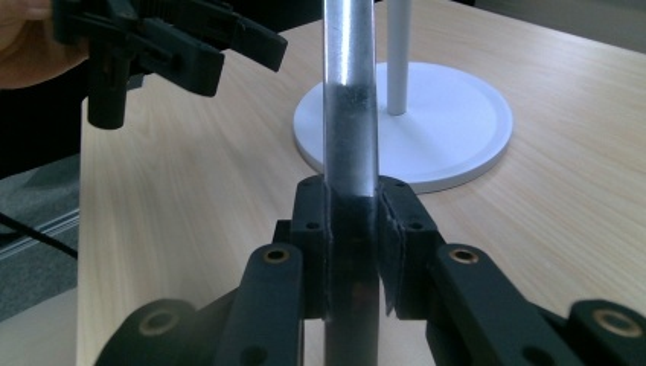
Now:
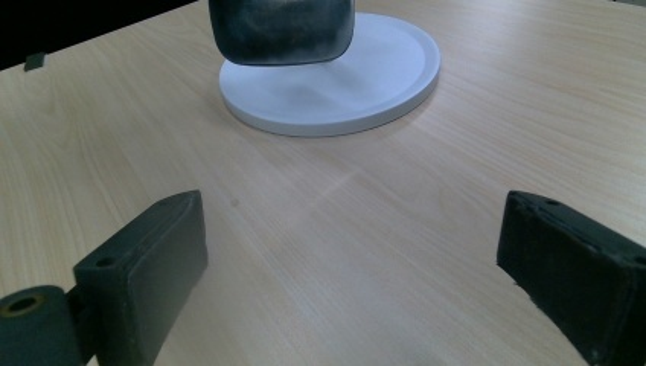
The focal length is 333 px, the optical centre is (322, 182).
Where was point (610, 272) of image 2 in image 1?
on the gripper
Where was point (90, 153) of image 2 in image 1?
[175, 177]
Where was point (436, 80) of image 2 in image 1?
[506, 148]
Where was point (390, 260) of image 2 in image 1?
hidden
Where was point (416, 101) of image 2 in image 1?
[484, 168]
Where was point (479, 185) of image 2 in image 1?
[542, 270]
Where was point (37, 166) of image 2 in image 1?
[131, 184]
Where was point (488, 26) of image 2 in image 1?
[567, 91]
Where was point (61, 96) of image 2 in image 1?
[155, 118]
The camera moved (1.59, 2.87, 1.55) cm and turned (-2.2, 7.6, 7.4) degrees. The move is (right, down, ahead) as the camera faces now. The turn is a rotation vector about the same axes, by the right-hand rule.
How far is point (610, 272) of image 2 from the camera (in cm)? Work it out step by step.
Match in image 1: it moves with the camera, so can't triangulate
Depth by eye ≈ 6.3 cm
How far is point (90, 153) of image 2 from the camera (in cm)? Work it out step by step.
Match in image 1: (175, 177)
Lens distortion: small
Corrected for the turn = (175, 177) rotated by (2.2, -7.6, -7.4) degrees = (118, 187)
Disparity in y = 187 - 153 = 34 px
Pixels from centre = 187 - 182 = 5 px
Depth = (focal length * move down - pixels from centre * move ahead) / disparity = (333 * 2.87 - 5 * 1.55) / 34 = (955.71 - 7.75) / 34 = 947.96 / 34 = 27.9 cm
